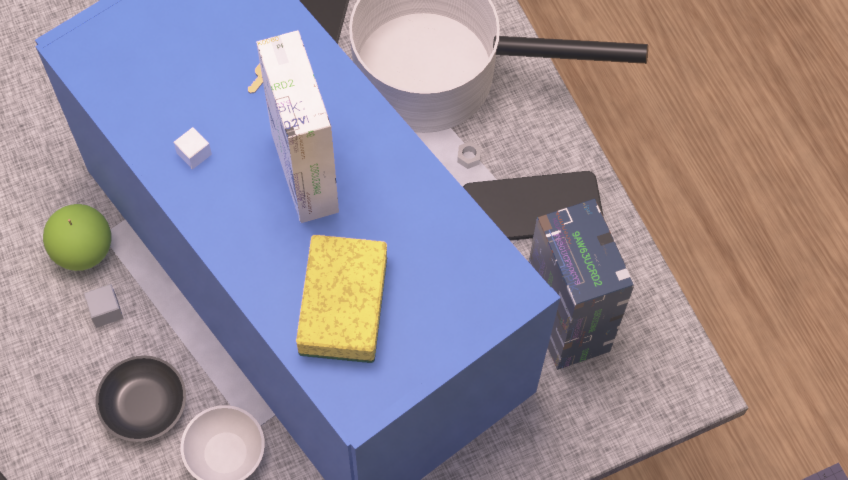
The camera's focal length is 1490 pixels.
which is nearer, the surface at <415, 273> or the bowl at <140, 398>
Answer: the surface at <415, 273>
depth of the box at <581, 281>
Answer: 145 centimeters
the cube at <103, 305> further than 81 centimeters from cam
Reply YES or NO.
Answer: YES
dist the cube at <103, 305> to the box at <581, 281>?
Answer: 52 centimeters
